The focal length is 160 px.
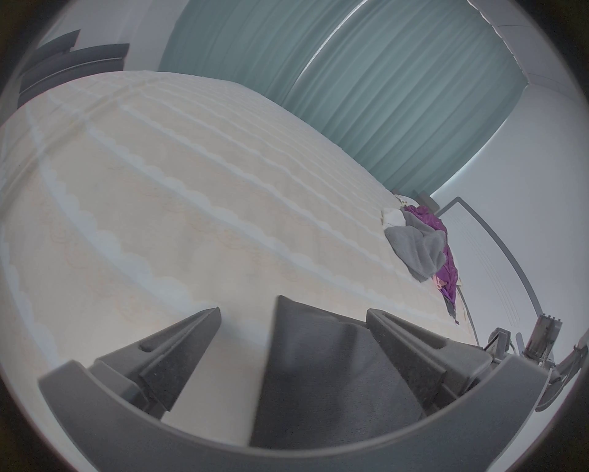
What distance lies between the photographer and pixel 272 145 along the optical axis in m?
0.297

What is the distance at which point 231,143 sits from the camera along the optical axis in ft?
0.714

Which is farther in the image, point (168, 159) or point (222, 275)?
point (168, 159)

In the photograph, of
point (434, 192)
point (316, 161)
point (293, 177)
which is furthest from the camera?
point (434, 192)

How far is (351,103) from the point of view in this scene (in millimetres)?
1016

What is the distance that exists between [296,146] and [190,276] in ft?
1.336

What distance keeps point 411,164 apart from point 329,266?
165.1cm

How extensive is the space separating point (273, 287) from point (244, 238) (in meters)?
0.048

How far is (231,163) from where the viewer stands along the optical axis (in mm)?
187

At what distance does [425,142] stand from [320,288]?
5.610ft

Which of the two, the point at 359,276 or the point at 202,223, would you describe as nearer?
the point at 202,223

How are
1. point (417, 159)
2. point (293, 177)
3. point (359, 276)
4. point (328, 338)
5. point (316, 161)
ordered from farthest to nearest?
point (417, 159)
point (316, 161)
point (293, 177)
point (359, 276)
point (328, 338)

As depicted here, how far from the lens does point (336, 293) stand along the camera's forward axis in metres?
0.154

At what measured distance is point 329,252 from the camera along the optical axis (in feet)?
0.616

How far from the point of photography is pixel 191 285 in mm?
87

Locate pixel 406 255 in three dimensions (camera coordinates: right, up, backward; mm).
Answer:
(258, -45, -317)

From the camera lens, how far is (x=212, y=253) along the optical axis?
10.8 centimetres

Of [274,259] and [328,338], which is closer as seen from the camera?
[328,338]

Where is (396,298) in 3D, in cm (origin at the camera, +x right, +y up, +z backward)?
(16.3, -10.0, -21.6)

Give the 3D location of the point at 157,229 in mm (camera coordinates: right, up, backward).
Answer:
(-97, 5, -92)

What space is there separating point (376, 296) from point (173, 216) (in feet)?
0.786

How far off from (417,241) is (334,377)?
0.380 metres

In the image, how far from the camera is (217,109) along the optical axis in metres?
0.276
